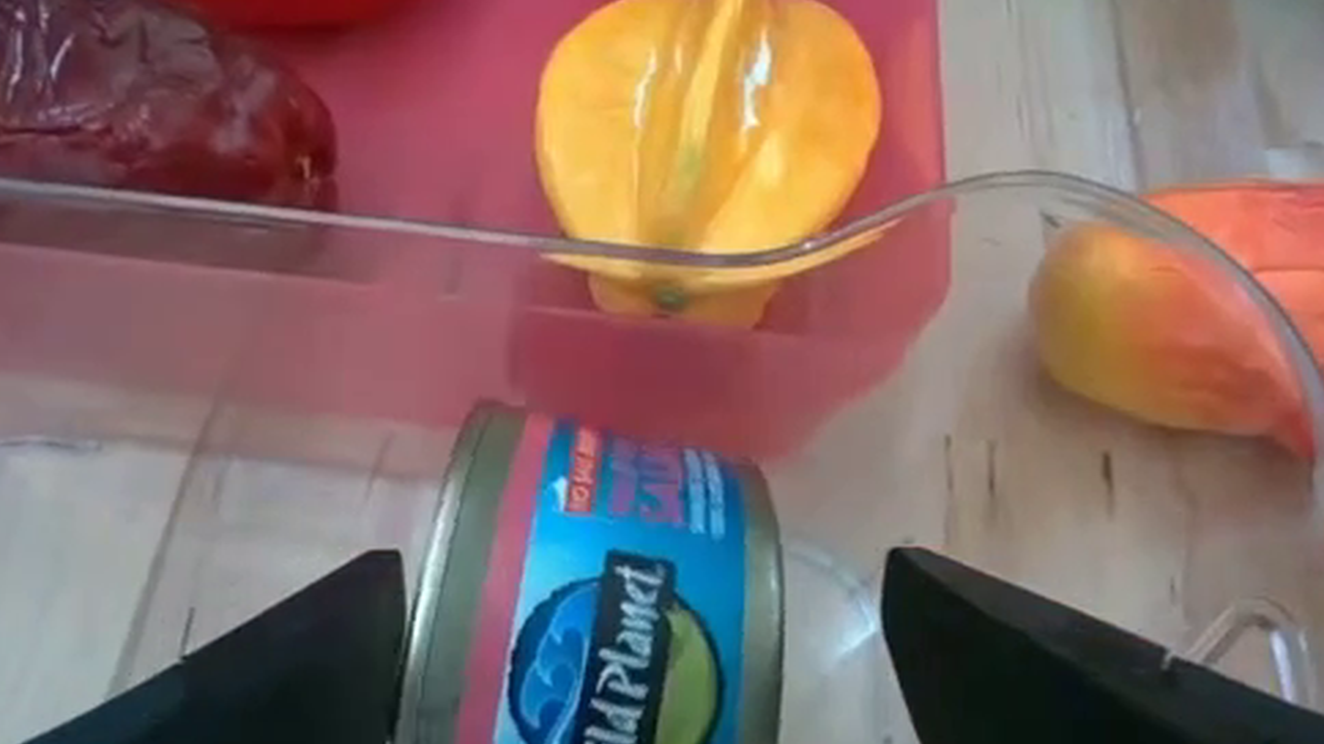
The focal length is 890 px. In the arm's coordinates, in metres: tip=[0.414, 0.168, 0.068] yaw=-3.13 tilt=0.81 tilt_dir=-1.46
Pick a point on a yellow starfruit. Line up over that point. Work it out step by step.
Yellow starfruit: pixel (707, 110)
Going straight down, the gripper lands at: (656, 587)
Error right in the image ≈ 0.013 m
Error up in the image ≈ 0.096 m
Image right, in the arm's axes = (cos(yaw), sin(yaw)) = (cos(-3.13), sin(-3.13)) = (-1.000, -0.012)
Image up, in the arm's axes = (-sin(yaw), cos(yaw)) = (0.012, -1.000)
Move = error right * image right + error up * image up = 0.013 * (-1.000, -0.012) + 0.096 * (0.012, -1.000) = (-0.012, -0.096) m
Target = tip + move = (0.414, 0.168) + (-0.012, -0.096) = (0.402, 0.072) m
Length of the move = sqrt((-0.012)^2 + (-0.096)^2) = 0.097 m
Lined up to begin with (within 0.02 m)? 0.097 >= 0.02, so no
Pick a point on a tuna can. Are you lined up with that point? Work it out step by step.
Tuna can: pixel (611, 657)
Going straight down, the gripper lands at: (656, 587)
Error right in the image ≈ -0.005 m
Error up in the image ≈ -0.011 m
Image right, in the arm's axes = (cos(yaw), sin(yaw)) = (cos(-3.13), sin(-3.13)) = (-1.000, -0.012)
Image up, in the arm's axes = (-sin(yaw), cos(yaw)) = (0.012, -1.000)
Move = error right * image right + error up * image up = -0.005 * (-1.000, -0.012) + (-0.011) * (0.012, -1.000) = (0.005, 0.011) m
Target = tip + move = (0.414, 0.168) + (0.005, 0.011) = (0.419, 0.179) m
Length of the move = sqrt(0.005^2 + 0.011^2) = 0.012 m
Lined up (within 0.02 m)? 0.012 < 0.02, so yes
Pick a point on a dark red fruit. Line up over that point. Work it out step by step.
Dark red fruit: pixel (91, 110)
Going straight down, the gripper lands at: (656, 587)
Error right in the image ≈ -0.100 m
Error up in the image ≈ 0.093 m
Image right, in the arm's axes = (cos(yaw), sin(yaw)) = (cos(-3.13), sin(-3.13)) = (-1.000, -0.012)
Image up, in the arm's axes = (-sin(yaw), cos(yaw)) = (0.012, -1.000)
Move = error right * image right + error up * image up = -0.100 * (-1.000, -0.012) + 0.093 * (0.012, -1.000) = (0.101, -0.092) m
Target = tip + move = (0.414, 0.168) + (0.101, -0.092) = (0.515, 0.076) m
Length of the move = sqrt(0.101^2 + (-0.092)^2) = 0.137 m
Lined up to begin with (within 0.02 m)? 0.137 >= 0.02, so no
